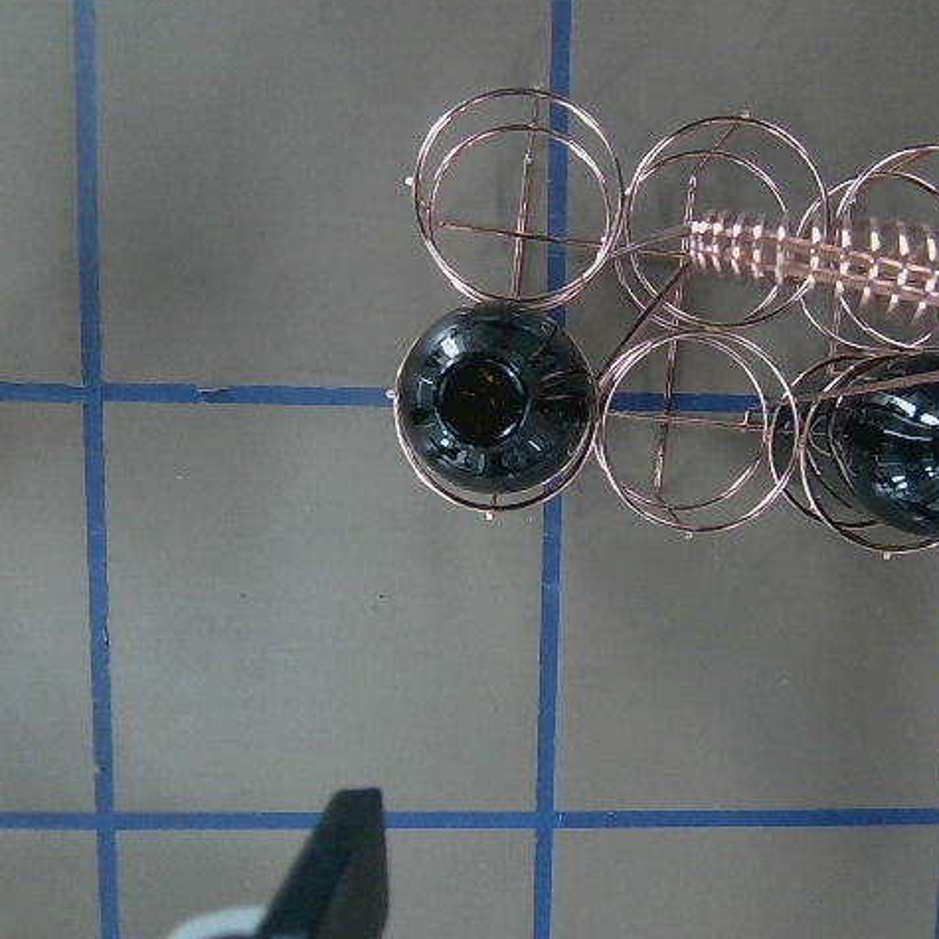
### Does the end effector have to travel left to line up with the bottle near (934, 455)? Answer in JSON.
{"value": false}

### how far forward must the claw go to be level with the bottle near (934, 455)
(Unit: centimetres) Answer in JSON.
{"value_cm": 17.2}

